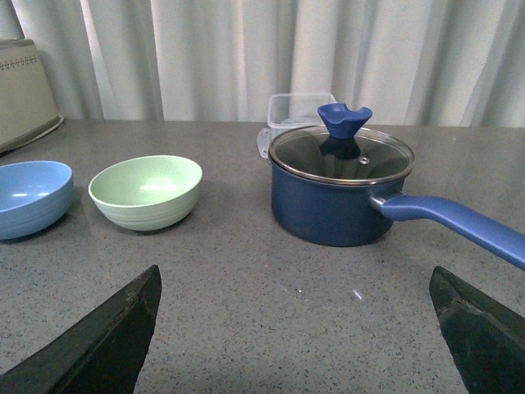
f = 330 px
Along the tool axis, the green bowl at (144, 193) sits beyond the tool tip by 319 mm.
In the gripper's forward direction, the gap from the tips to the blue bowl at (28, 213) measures 224 mm.
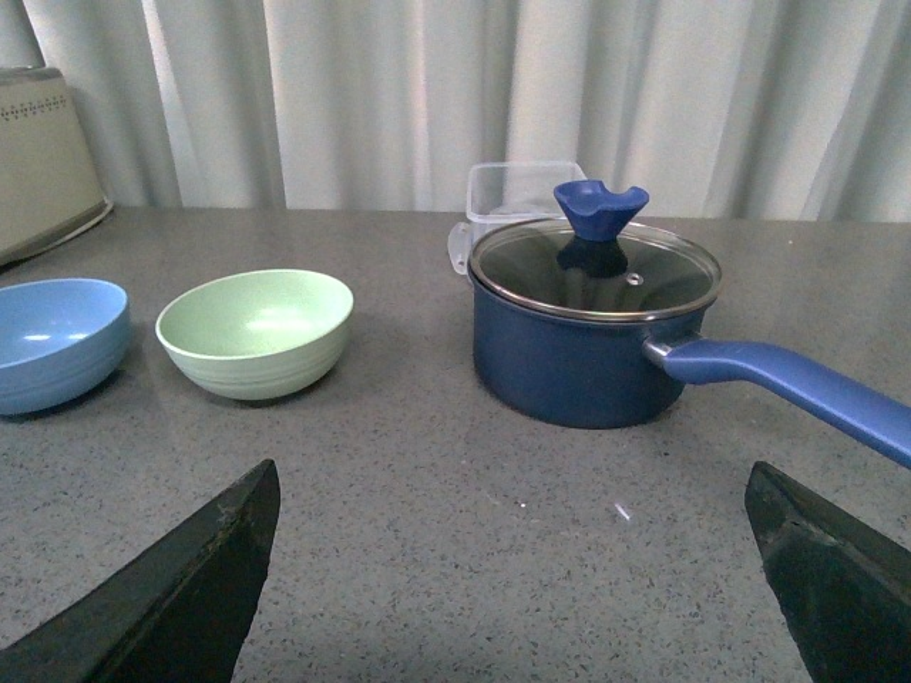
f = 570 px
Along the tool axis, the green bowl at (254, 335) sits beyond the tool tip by 319 mm.
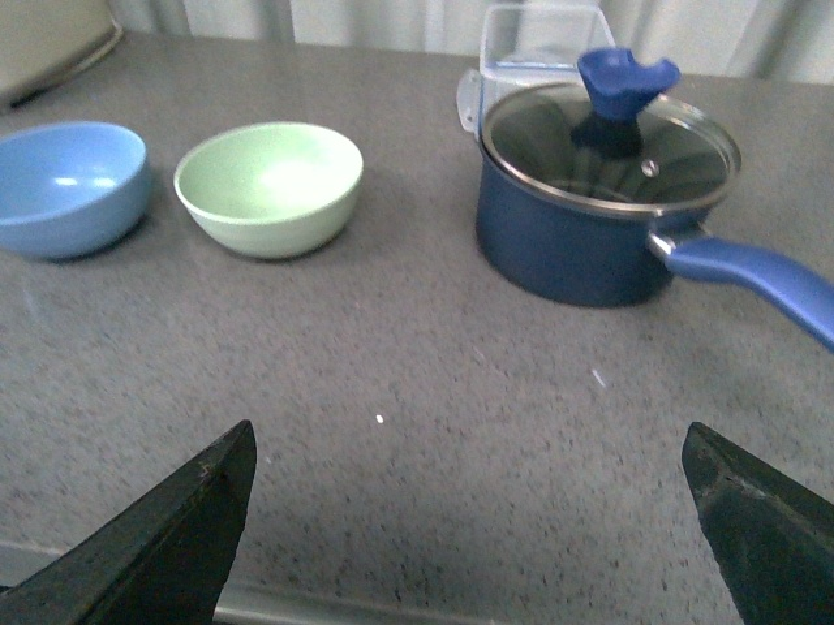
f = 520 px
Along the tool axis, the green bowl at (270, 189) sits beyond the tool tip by 351 mm.
